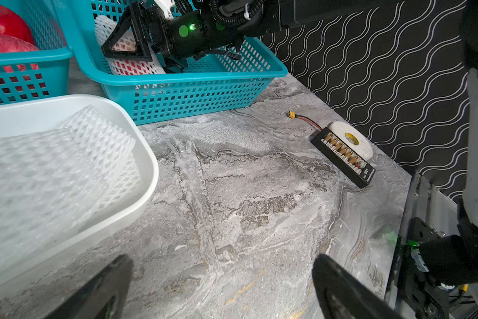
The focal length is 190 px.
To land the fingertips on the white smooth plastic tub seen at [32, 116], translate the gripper 0.216 m to the left, 0.033 m up and 0.147 m forward.
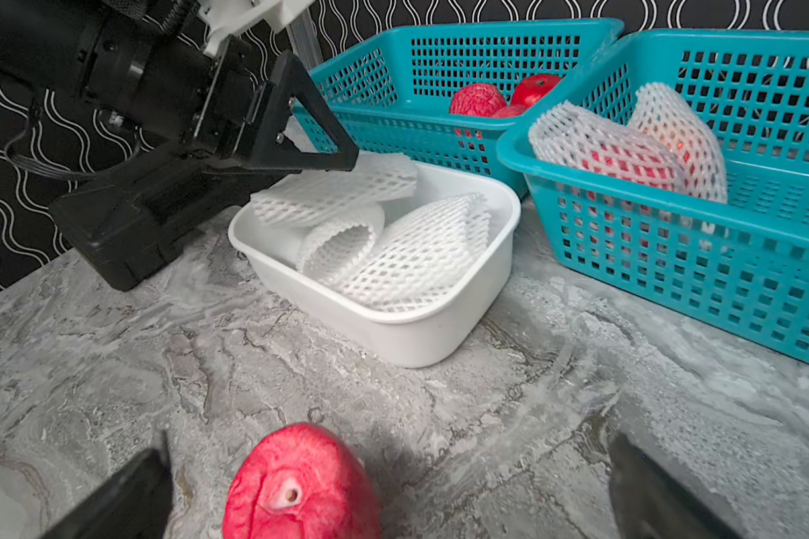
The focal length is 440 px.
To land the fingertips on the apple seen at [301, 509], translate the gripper 0.043 m to the left, 0.108 m down and 0.061 m forward.
